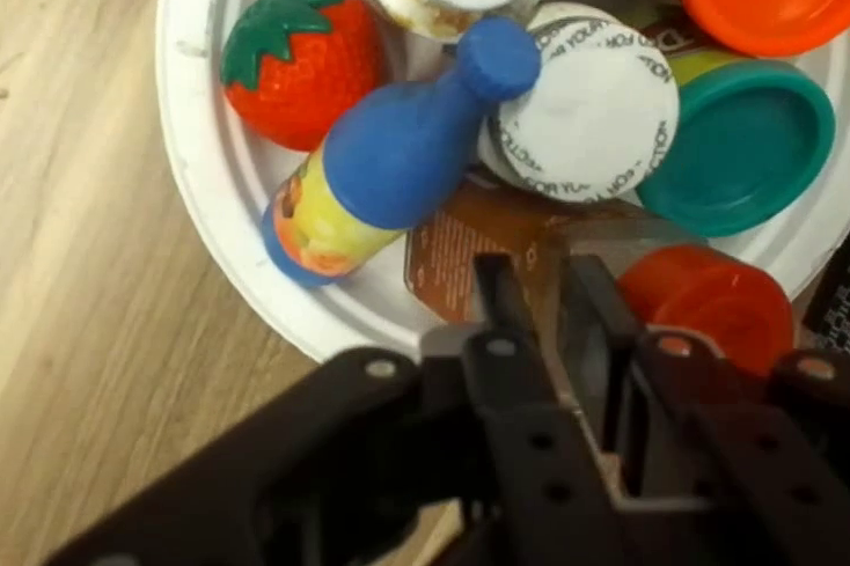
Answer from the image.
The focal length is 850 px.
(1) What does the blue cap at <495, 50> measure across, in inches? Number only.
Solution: 0.6
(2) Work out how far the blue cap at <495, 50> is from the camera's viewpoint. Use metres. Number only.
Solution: 0.158
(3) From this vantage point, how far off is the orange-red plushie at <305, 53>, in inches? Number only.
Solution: 8.4
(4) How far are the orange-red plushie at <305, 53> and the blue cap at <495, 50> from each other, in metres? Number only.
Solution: 0.069
